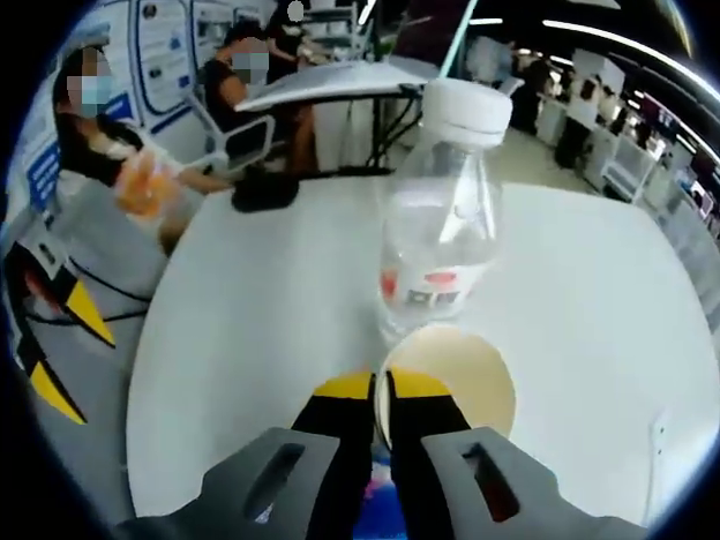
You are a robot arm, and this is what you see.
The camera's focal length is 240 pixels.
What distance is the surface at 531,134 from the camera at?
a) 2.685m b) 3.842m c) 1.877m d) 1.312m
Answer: a
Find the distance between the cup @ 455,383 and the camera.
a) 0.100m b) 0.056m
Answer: a
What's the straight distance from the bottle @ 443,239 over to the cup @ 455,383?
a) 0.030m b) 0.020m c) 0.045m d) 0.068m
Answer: d
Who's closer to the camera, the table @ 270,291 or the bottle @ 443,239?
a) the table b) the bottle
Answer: b
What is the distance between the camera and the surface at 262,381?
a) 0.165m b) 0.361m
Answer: a
